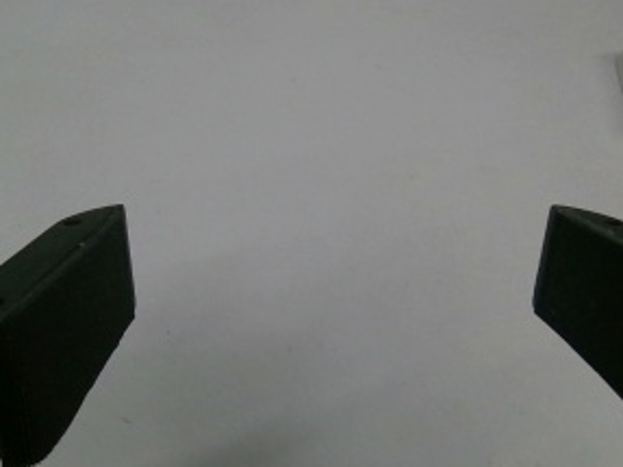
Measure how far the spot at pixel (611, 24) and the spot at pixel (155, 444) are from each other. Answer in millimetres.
It's about 377 mm.
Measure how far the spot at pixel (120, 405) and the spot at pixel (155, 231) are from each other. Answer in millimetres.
It's about 60 mm.
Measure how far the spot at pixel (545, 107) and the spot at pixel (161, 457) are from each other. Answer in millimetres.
It's about 245 mm.
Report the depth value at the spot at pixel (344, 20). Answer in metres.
0.267 m from the camera.
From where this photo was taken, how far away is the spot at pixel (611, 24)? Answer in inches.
About 12.8 in.
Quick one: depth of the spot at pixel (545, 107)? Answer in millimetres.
Close to 253 mm.
